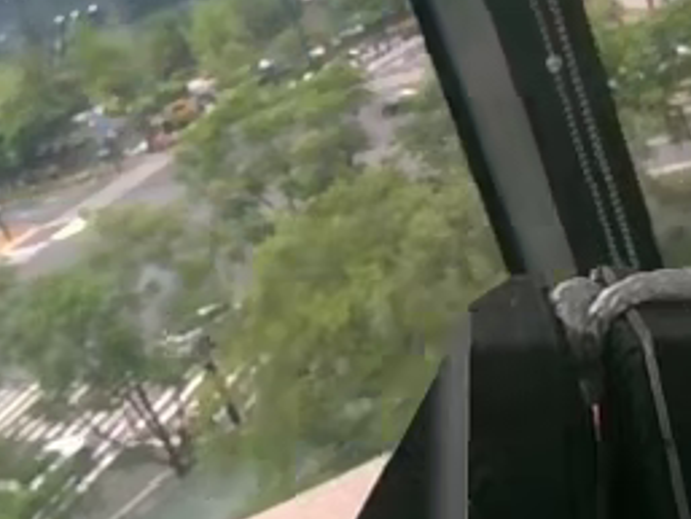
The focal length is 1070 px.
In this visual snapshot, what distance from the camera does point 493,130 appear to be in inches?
34.97

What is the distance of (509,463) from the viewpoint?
70mm

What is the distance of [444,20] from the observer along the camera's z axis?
0.882 m

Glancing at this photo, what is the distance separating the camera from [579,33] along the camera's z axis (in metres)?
0.822

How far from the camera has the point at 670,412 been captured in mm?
71

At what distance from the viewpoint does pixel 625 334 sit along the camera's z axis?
82 mm

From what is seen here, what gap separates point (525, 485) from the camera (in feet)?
0.223

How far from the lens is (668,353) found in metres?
0.078

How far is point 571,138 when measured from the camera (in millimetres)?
840
